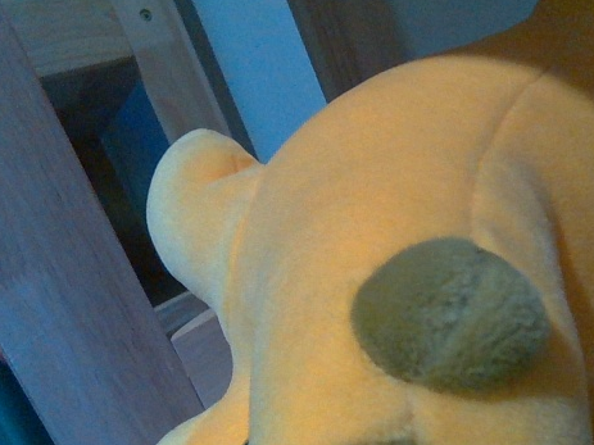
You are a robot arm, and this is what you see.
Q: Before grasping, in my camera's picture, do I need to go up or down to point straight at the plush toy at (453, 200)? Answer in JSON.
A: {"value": "up"}
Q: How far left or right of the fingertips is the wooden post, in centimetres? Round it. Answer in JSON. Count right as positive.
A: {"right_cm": -16}
